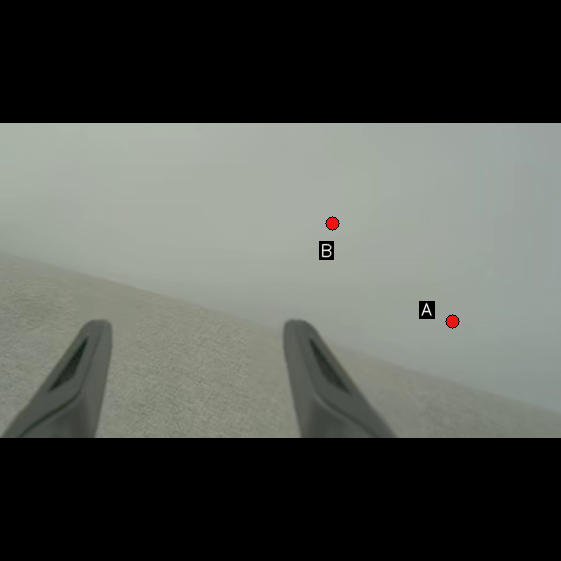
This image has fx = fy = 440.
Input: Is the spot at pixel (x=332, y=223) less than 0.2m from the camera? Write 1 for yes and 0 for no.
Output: 0
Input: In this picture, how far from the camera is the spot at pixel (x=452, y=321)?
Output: Relative to the camera, the spot at pixel (x=452, y=321) sits at a depth of 0.506m.
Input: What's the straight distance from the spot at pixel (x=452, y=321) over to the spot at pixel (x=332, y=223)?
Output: Measured in 3D, the distance from the spot at pixel (x=452, y=321) to the spot at pixel (x=332, y=223) is 0.165m.
